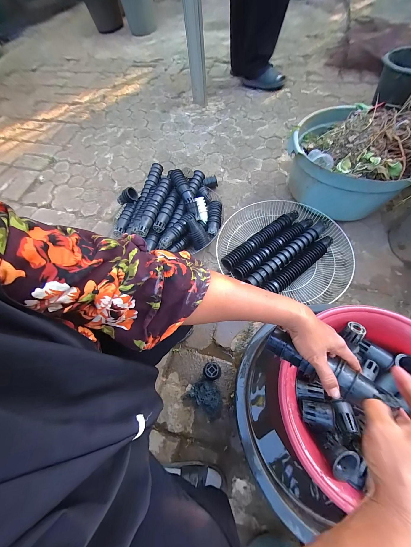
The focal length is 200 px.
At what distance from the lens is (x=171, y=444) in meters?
0.537

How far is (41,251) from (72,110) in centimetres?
170.8

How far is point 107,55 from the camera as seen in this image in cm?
156.7

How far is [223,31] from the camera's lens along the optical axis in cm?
171.7

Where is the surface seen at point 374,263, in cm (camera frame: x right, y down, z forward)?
(59.9, -3.7, 72.5)

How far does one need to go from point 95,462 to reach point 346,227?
3.102ft

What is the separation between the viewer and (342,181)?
0.625 meters

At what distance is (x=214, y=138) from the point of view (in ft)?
3.598

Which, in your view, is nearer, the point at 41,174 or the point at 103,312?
the point at 103,312

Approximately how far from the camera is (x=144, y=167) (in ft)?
3.456

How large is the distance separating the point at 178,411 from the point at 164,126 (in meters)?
1.374

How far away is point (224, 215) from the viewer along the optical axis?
33.59 inches

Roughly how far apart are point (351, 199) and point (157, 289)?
752 millimetres

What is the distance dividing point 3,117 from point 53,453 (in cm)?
219.0

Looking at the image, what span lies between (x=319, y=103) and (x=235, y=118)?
0.482 meters

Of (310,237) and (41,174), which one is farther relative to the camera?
(41,174)

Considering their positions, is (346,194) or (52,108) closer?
(346,194)

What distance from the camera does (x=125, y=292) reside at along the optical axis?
0.676 ft

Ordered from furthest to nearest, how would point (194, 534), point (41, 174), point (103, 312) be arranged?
point (41, 174), point (194, 534), point (103, 312)

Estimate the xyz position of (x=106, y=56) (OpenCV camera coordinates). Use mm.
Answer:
(-759, -1668, 1569)

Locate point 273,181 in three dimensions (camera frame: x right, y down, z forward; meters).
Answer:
(0.306, -0.413, 0.922)

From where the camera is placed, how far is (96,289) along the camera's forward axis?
0.191 m

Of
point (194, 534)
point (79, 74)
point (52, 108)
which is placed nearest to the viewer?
point (194, 534)
